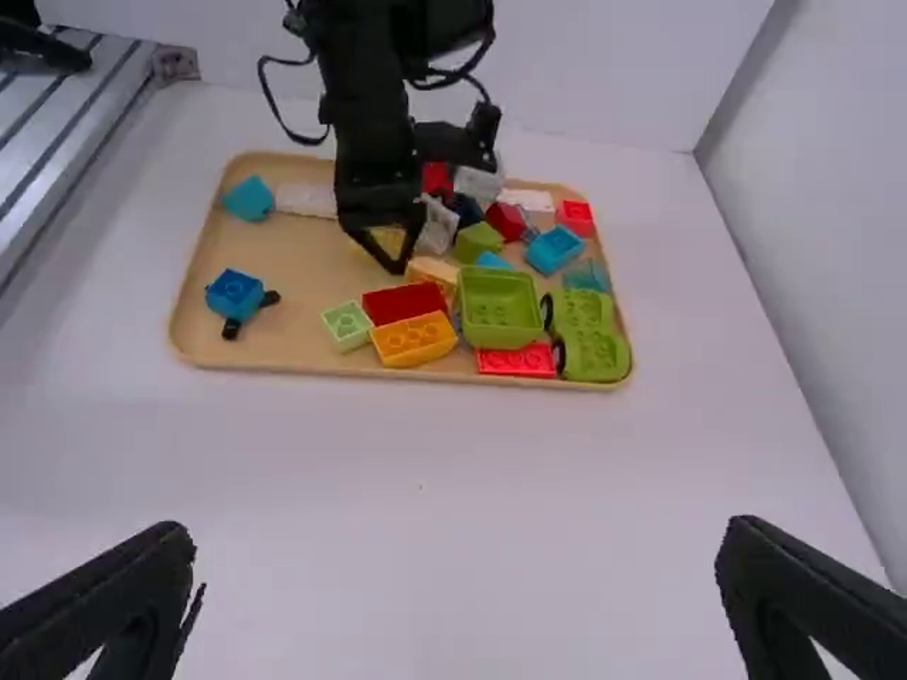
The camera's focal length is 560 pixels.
Best lateral move for the gripper to clear the yellow block seen at (414, 340): right.
Compared with the jaws, the wooden tray seen at (303, 258) is further to the left in the image.
